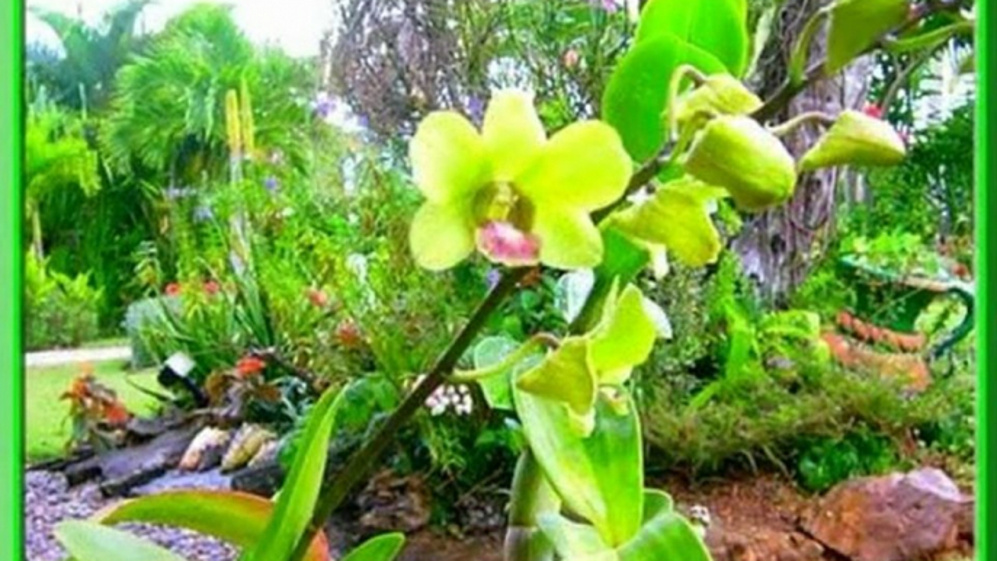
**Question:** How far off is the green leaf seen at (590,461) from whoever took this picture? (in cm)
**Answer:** 64.1 cm

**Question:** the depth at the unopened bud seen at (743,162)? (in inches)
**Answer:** 22.9 in

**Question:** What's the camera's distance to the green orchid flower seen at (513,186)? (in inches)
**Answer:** 25.2 in

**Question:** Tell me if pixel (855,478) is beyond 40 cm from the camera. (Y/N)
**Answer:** Y

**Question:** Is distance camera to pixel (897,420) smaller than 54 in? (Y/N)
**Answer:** Y

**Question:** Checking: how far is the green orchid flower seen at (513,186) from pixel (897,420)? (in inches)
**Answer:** 7.1 in

